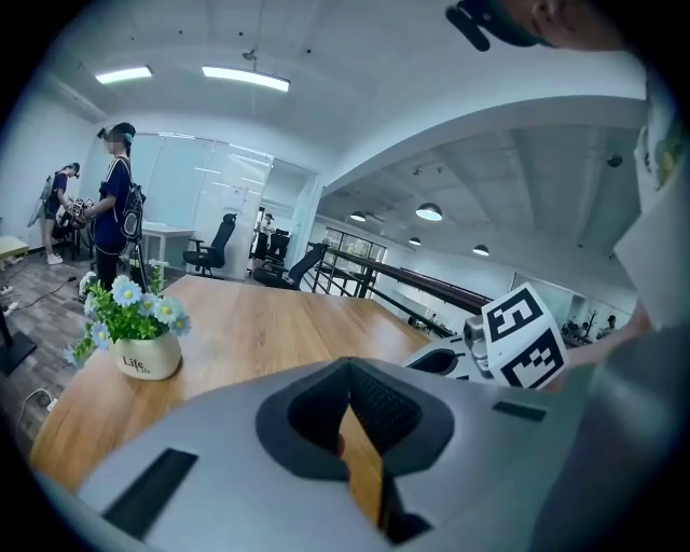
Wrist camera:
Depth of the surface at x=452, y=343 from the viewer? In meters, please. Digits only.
0.176

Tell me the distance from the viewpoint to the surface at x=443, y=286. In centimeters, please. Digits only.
82.5

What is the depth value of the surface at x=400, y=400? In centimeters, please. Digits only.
5.7

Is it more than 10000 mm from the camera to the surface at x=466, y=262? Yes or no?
no

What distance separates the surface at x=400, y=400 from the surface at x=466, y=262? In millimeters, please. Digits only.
6232

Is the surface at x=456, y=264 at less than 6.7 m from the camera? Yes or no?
yes

